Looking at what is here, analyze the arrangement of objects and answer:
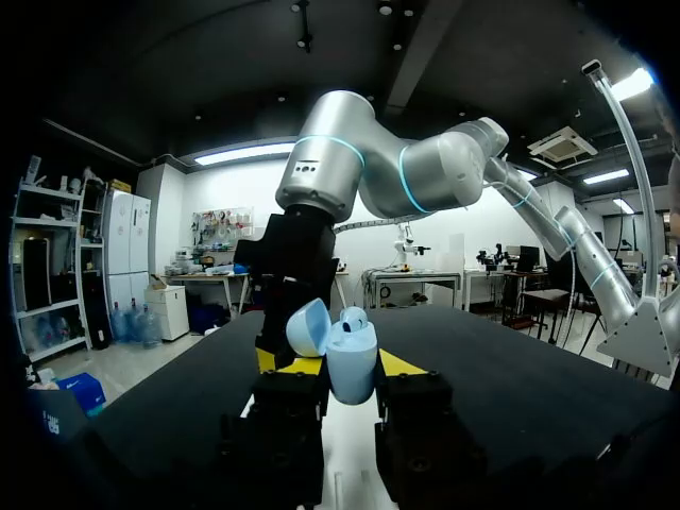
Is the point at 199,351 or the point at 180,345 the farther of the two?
the point at 180,345

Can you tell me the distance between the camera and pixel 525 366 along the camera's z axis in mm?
254

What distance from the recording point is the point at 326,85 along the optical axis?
2.21 m

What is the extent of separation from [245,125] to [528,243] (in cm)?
519.6

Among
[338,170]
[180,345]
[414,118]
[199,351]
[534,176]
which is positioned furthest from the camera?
[534,176]

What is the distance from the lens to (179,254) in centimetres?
266.7

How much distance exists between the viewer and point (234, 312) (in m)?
2.48

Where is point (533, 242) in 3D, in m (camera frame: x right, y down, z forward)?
(3.447, -0.478, 3.312)

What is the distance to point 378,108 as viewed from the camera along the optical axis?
8.410 ft

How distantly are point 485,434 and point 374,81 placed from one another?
10.775 ft

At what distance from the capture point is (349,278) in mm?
3050

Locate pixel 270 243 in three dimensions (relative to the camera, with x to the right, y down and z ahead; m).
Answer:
(-0.089, -0.025, 0.223)

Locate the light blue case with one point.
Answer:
(351, 361)

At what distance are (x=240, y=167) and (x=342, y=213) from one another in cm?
362.5

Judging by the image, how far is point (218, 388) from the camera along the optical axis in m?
0.23

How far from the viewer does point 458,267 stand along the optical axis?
8.920ft

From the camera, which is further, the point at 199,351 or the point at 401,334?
the point at 401,334

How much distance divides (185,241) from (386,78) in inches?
150.82
